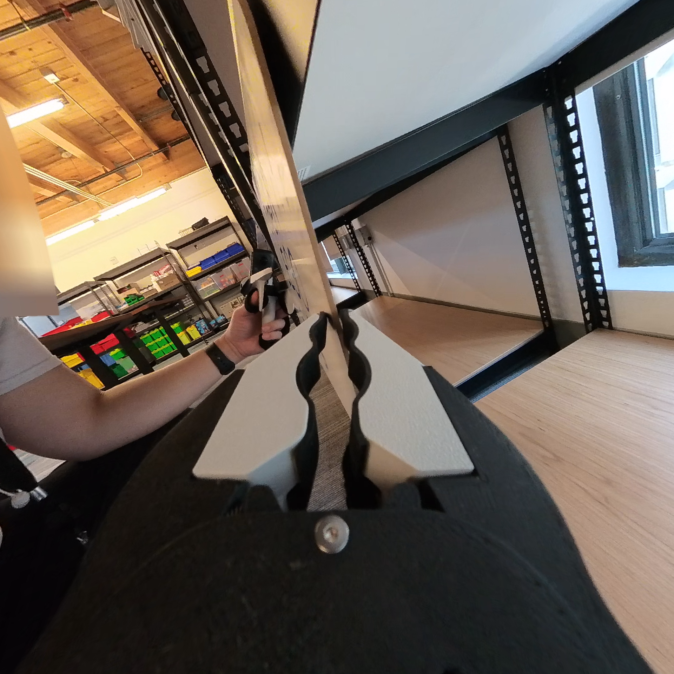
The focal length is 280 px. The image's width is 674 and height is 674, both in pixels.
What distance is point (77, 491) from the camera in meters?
0.362

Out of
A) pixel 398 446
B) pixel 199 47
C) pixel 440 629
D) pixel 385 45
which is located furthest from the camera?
pixel 199 47

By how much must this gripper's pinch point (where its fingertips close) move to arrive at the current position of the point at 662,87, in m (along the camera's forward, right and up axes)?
(0.352, 0.584, 0.433)

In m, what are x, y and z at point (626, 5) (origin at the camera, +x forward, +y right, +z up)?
(0.379, 0.388, 0.444)

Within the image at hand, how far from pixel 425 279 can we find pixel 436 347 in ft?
1.640

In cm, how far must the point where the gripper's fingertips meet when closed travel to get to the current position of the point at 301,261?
5.5

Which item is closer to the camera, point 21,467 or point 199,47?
point 21,467

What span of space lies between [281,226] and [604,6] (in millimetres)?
474

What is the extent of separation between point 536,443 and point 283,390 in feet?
1.915

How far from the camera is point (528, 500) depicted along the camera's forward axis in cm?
5.8

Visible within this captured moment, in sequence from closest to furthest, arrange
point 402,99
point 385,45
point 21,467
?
point 385,45 → point 402,99 → point 21,467

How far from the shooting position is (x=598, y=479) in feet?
1.349

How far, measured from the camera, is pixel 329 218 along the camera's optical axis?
1183 mm

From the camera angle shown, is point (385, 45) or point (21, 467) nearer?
point (385, 45)

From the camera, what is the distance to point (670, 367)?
52.0 cm

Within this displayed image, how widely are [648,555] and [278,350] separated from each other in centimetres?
50.0

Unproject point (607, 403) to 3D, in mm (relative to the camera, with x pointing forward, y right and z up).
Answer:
(510, 488, -120)

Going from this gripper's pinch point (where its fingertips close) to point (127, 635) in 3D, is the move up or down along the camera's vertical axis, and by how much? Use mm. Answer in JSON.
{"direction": "down", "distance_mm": 55}

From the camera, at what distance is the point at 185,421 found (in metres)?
0.076

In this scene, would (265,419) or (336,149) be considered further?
(336,149)

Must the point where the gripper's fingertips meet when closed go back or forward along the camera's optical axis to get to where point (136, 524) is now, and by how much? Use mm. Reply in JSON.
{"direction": "back", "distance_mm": 98}

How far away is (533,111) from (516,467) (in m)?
0.806

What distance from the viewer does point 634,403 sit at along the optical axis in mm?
488

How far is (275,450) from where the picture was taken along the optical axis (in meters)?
0.068

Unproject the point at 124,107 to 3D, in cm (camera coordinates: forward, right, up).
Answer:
(369.4, -278.1, 300.1)

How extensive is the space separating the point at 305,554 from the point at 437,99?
0.445 meters

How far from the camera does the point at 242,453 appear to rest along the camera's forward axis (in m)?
0.068
